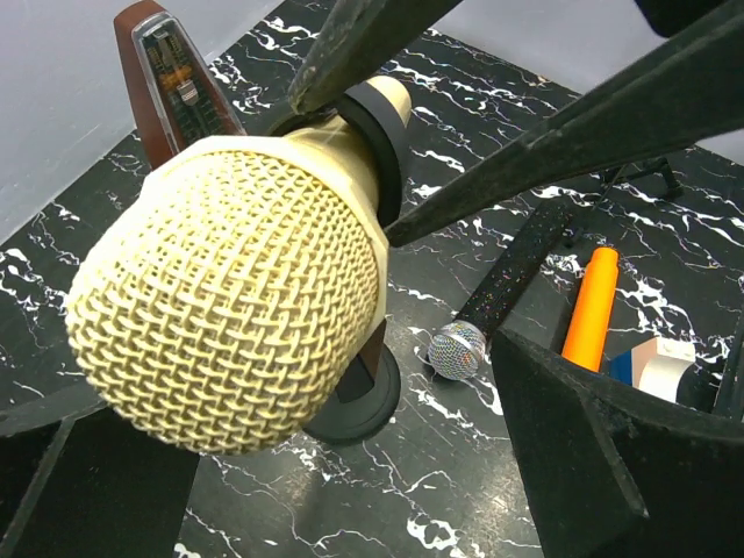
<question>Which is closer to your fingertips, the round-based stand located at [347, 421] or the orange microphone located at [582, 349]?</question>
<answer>The round-based stand.</answer>
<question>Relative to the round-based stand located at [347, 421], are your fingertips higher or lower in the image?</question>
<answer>Higher.</answer>
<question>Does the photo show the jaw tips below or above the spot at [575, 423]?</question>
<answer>Above.</answer>
